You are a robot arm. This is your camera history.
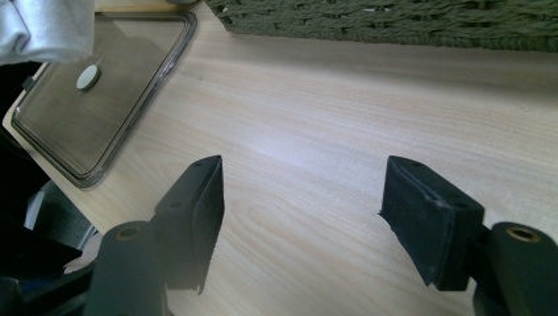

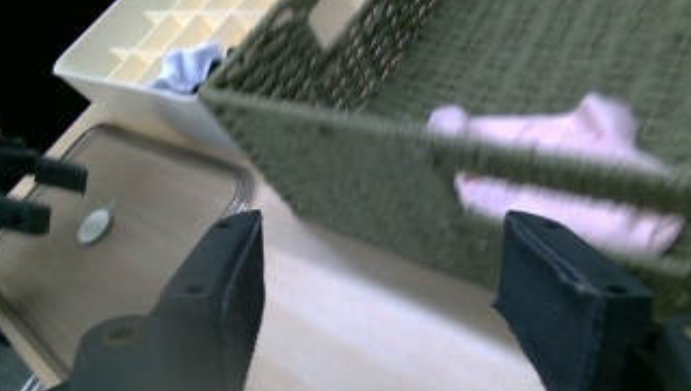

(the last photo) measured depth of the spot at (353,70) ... 34.2 cm
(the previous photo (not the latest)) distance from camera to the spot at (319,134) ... 16.8 cm
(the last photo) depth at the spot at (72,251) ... 42.3 cm
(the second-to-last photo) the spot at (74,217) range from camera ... 133.1 cm
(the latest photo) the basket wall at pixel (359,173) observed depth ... 22.2 cm
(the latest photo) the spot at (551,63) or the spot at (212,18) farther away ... The spot at (212,18)
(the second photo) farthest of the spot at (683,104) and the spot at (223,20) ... The spot at (223,20)
